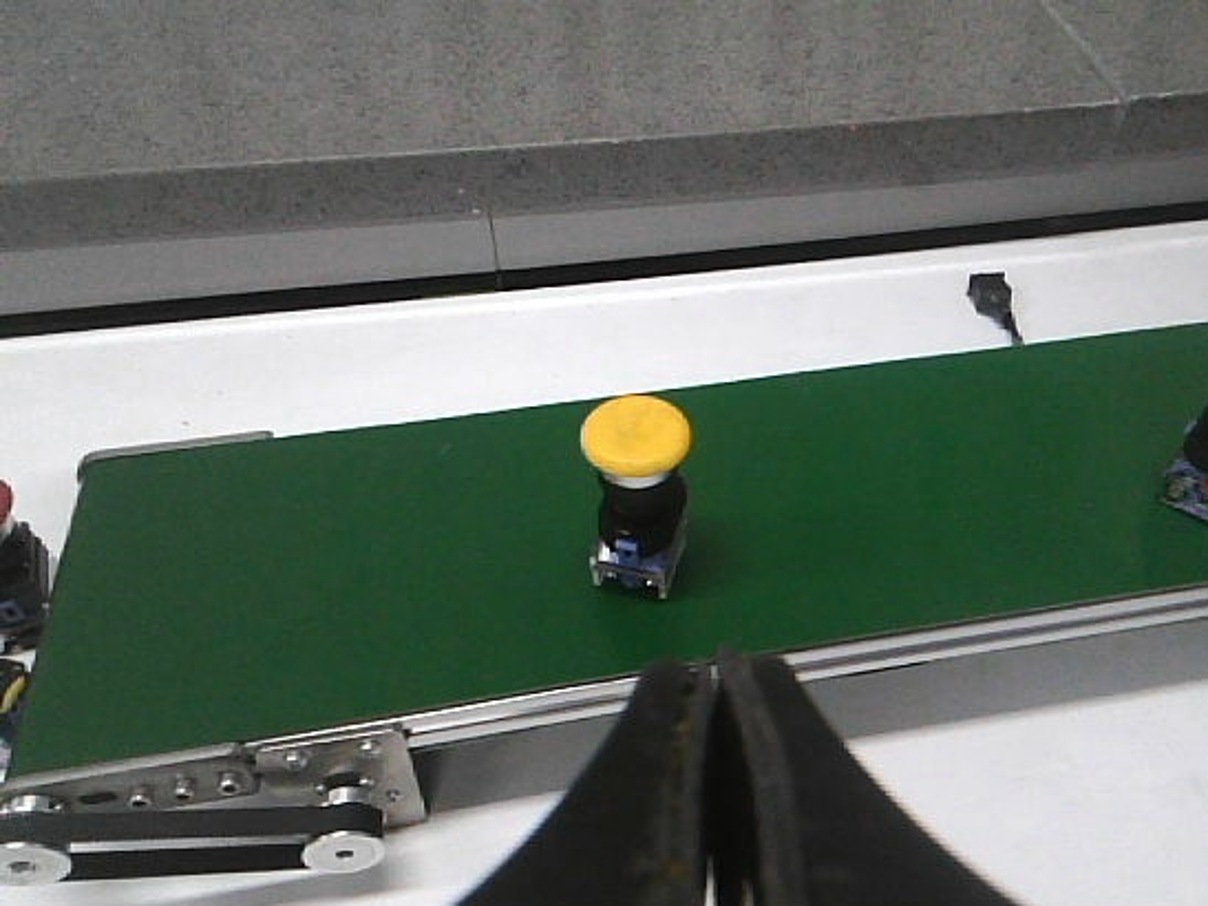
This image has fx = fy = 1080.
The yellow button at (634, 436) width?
Around 3.6 centimeters.
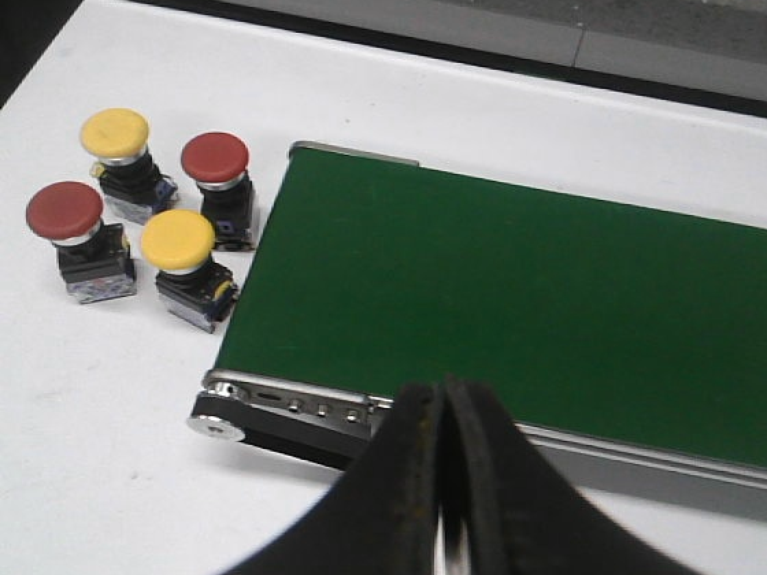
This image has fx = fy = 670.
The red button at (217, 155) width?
Around 3.7 centimeters.
